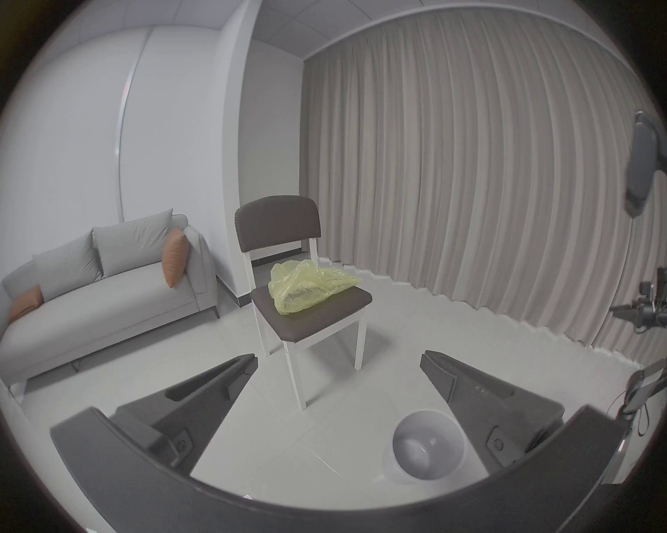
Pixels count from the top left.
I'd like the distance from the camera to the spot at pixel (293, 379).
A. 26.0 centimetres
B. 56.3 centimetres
B
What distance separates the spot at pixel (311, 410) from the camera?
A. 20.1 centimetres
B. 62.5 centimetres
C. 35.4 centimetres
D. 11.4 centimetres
B
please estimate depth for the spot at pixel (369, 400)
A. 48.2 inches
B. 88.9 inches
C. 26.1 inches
C
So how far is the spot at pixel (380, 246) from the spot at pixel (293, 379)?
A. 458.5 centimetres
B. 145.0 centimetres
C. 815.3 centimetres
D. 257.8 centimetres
B
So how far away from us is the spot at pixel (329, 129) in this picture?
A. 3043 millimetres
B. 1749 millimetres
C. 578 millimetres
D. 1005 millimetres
B
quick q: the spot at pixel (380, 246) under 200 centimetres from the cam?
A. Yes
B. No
A
